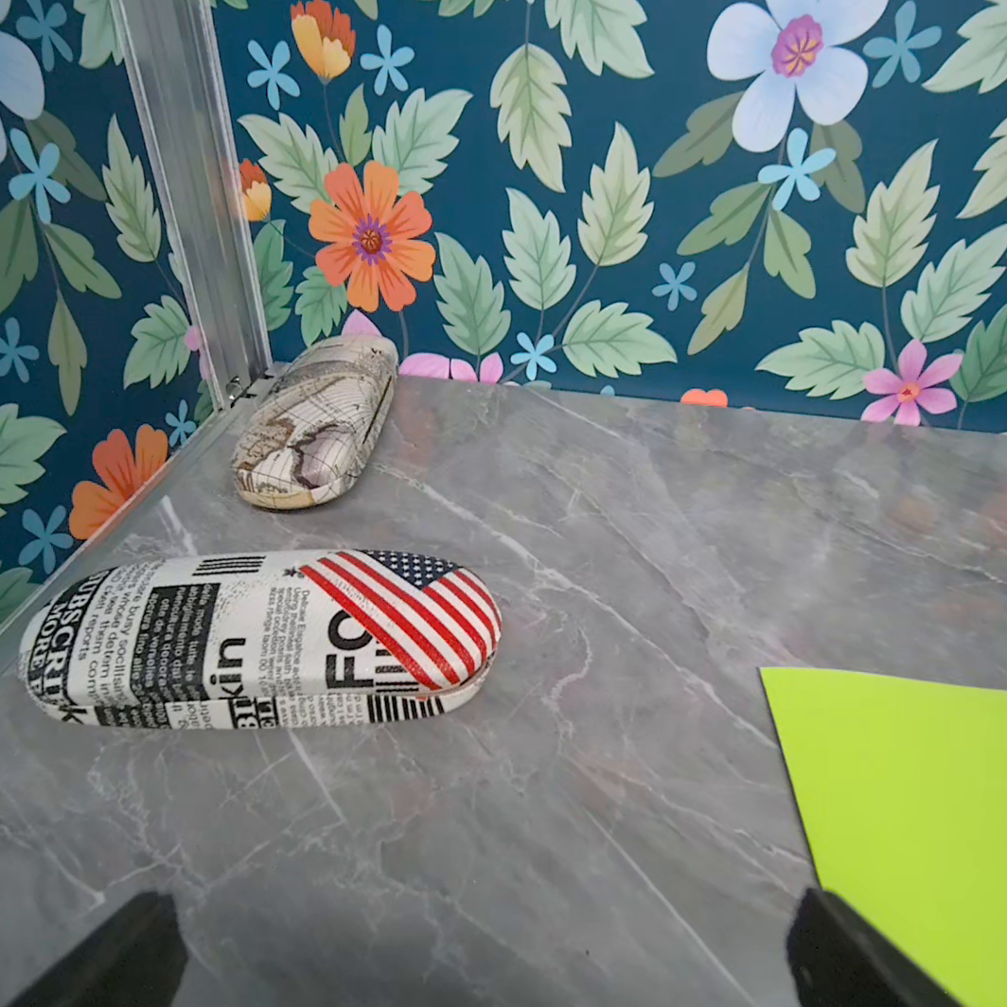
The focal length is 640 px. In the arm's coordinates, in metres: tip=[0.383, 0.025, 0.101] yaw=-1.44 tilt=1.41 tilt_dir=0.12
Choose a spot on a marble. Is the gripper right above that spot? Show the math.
Marble: at (484, 900)
Where the gripper would land: below the image
Error right in the image ~ -0.001 m
Error up in the image ~ 0.051 m
Image right, in the arm's axes = (cos(yaw), sin(yaw)) = (cos(-1.44), sin(-1.44)) = (0.130, -0.991)
Image up, in the arm's axes = (-sin(yaw), cos(yaw)) = (0.991, 0.130)
Move = error right * image right + error up * image up = -0.001 * (0.130, -0.991) + 0.051 * (0.991, 0.130) = (0.050, 0.008) m
New position = tip + move = (0.383, 0.025) + (0.050, 0.008) = (0.433, 0.033) m
Length of the move = sqrt(0.050**2 + 0.008**2) = 0.051 m
Lined up (within 0.02 m)? 0.051 >= 0.02, so no
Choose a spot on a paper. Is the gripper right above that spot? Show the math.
Paper: at (963, 829)
Where the gripper would land: below the image
Error right in the image ~ 0.159 m
Error up in the image ~ 0.073 m
Image right, in the arm's axes = (cos(yaw), sin(yaw)) = (cos(-1.44), sin(-1.44)) = (0.130, -0.991)
Image up, in the arm's axes = (-sin(yaw), cos(yaw)) = (0.991, 0.130)
Move = error right * image right + error up * image up = 0.159 * (0.130, -0.991) + 0.073 * (0.991, 0.130) = (0.093, -0.148) m
New position = tip + move = (0.383, 0.025) + (0.093, -0.148) = (0.476, -0.123) m
Length of the move = sqrt(0.093**2 + (-0.148)**2) = 0.175 m
Lined up (within 0.02 m)? 0.175 >= 0.02, so no
